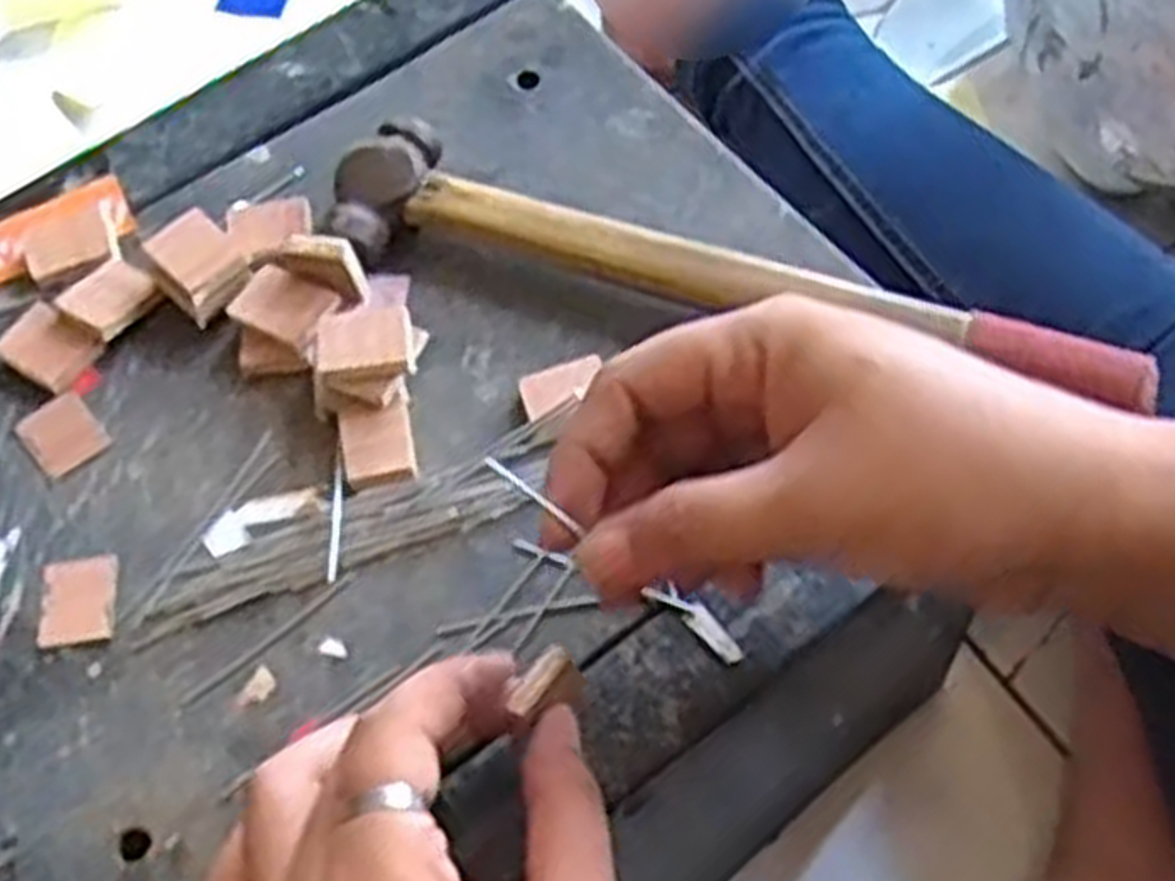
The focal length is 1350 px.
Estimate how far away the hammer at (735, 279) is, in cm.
38.6
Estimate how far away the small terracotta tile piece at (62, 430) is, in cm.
37.8
